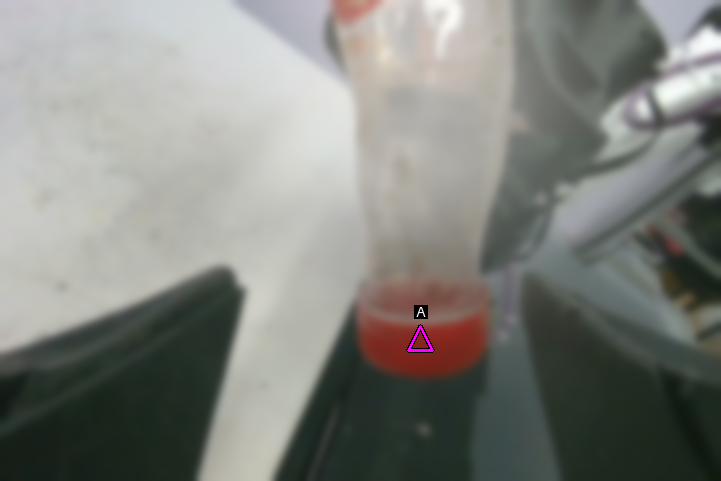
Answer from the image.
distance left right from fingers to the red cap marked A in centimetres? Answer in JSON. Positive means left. {"left_cm": -1.3}
